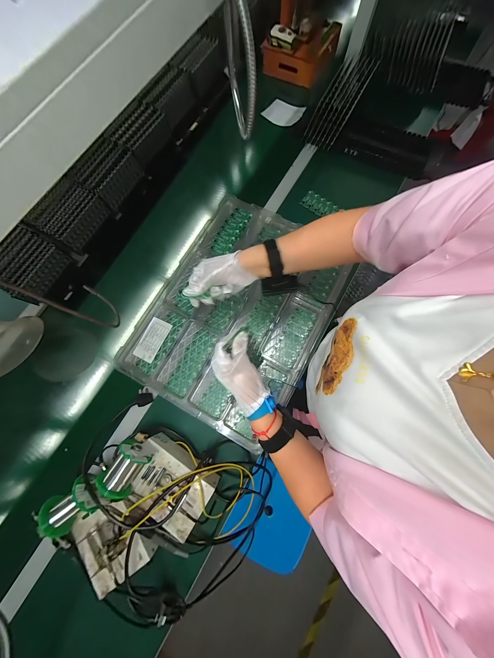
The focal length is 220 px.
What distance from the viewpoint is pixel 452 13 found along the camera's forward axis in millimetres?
867

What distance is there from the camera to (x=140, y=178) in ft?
2.301

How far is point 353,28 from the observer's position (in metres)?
1.213

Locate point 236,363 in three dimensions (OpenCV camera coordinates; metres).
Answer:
(-0.015, 0.052, 0.325)

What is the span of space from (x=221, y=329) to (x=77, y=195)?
56.4cm

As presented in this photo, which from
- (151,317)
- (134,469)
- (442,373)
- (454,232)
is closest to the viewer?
(442,373)

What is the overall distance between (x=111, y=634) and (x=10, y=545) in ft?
1.127

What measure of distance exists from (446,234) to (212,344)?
0.456 metres

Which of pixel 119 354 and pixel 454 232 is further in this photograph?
pixel 119 354

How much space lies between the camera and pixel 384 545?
16.3 centimetres

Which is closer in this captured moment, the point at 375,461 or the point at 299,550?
the point at 375,461

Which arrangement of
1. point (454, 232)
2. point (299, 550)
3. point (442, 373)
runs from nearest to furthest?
point (442, 373) < point (454, 232) < point (299, 550)

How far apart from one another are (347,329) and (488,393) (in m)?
0.131

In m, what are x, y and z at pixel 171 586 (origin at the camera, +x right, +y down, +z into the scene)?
(-0.155, 0.531, 0.445)

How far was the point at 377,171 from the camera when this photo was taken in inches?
28.00

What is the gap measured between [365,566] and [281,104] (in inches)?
48.04

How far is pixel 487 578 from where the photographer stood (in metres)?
0.118

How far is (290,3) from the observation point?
0.720 m

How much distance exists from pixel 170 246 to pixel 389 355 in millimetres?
869

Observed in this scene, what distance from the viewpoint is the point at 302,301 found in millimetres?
555

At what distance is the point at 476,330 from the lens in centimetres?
15.9

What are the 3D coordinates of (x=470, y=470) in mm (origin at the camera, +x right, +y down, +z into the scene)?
(144, 91, 139)

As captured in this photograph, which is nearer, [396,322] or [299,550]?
[396,322]
